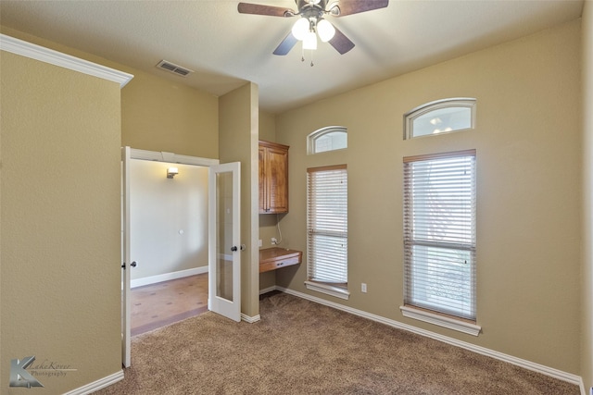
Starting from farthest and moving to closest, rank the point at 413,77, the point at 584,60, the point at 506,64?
1. the point at 413,77
2. the point at 506,64
3. the point at 584,60

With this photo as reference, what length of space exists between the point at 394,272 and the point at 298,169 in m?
2.14

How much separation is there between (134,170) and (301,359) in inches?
187

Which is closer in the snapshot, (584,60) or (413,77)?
(584,60)

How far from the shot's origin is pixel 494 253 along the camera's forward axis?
2.72 metres

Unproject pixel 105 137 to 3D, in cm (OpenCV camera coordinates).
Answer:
(-169, -53, 241)

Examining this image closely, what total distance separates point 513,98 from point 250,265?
11.1 feet

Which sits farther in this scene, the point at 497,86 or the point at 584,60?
the point at 497,86

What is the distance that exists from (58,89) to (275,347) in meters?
3.09

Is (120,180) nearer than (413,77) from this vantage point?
Yes

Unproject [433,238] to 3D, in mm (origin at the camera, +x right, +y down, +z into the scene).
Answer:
(1579, 471, 3152)

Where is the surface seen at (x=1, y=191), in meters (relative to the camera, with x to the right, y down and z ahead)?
(-2.10, -0.05, 1.94)

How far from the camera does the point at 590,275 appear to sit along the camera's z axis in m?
1.91

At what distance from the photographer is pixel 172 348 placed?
2.94 meters

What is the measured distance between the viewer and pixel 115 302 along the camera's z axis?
8.05ft

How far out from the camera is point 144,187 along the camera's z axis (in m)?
5.56

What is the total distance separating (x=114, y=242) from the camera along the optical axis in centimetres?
247

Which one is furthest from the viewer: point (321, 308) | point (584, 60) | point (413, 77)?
point (321, 308)

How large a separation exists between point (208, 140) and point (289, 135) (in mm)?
1378

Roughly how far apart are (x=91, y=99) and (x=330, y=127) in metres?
2.90

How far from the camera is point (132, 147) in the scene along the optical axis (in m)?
3.20

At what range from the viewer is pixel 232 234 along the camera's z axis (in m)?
3.71

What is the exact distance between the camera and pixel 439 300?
3.11 m
